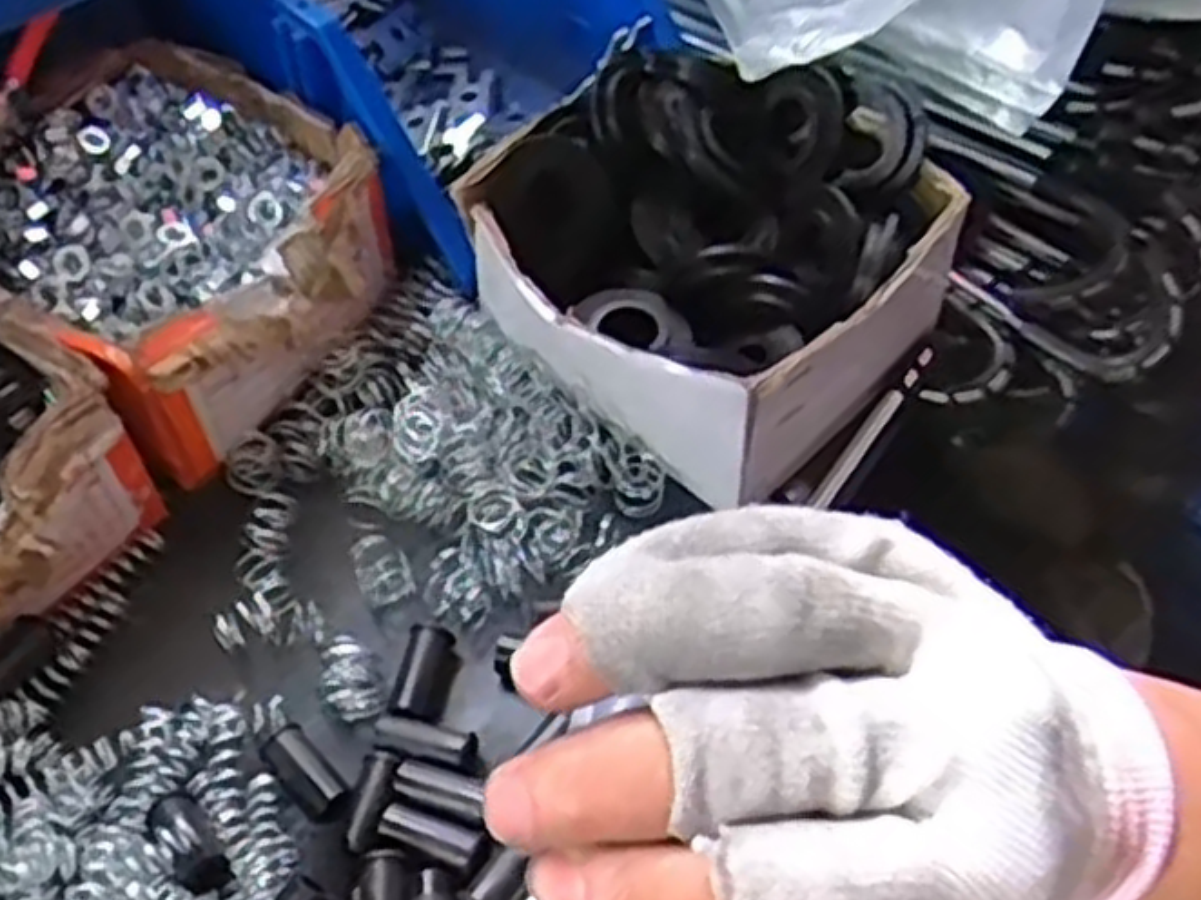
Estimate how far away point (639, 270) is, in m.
0.411
